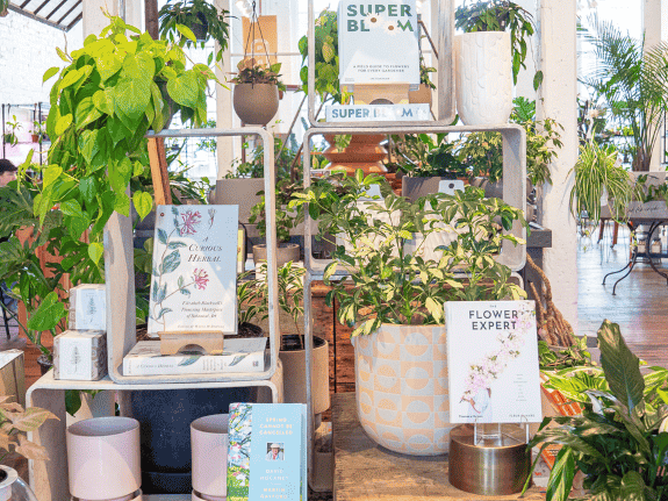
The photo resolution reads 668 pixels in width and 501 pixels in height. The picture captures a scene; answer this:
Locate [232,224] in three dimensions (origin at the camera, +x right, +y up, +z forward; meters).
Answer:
(-0.21, 0.05, 1.83)

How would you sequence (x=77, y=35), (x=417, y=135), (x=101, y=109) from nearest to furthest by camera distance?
(x=101, y=109) < (x=417, y=135) < (x=77, y=35)

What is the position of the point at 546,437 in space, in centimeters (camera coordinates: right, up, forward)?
(38, -33, 162)

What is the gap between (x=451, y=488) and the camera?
1.66 meters

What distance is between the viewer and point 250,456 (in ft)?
5.34

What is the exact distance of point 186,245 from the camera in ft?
6.02

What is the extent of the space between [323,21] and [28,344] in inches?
146

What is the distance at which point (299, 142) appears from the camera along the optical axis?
646cm

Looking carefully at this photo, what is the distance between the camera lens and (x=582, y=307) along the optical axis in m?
7.32

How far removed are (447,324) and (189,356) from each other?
51 cm

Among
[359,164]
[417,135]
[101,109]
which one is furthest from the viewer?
[359,164]

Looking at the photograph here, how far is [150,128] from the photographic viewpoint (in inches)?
67.5

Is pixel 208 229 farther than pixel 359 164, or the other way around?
pixel 359 164

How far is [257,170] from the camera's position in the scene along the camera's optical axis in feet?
16.1

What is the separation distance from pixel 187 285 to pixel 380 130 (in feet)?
1.67

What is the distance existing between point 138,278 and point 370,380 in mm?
972

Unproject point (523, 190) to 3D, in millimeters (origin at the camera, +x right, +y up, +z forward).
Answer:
(449, 144, 2103)

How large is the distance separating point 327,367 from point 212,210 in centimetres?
60

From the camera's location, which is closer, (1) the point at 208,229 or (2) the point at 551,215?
(1) the point at 208,229

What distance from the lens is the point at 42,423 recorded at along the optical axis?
169cm

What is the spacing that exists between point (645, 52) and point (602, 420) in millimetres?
8040

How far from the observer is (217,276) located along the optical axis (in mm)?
1852

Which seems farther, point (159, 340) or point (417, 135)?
point (417, 135)
